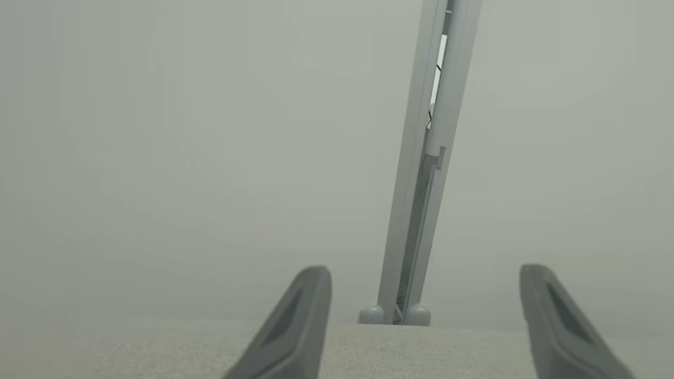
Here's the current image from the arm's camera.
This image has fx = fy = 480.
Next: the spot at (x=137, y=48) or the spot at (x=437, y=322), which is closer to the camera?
the spot at (x=137, y=48)
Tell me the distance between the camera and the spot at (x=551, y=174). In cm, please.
66.1 cm
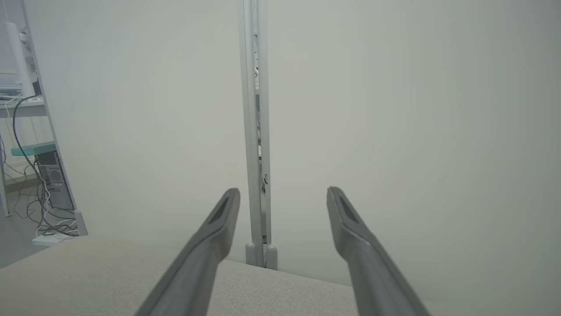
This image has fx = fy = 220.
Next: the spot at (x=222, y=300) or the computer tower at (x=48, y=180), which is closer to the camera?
the spot at (x=222, y=300)
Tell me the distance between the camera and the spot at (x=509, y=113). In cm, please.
41.8 cm
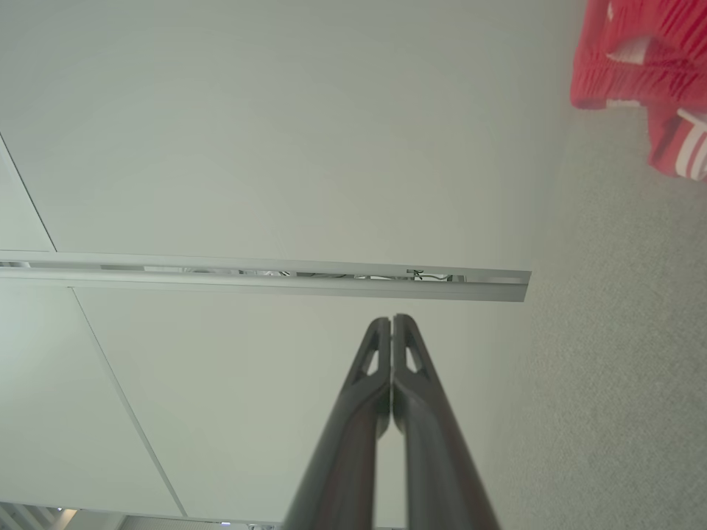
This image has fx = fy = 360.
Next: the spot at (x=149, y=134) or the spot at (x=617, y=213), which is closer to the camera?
the spot at (x=617, y=213)
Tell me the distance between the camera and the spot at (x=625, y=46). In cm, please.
13.6 cm
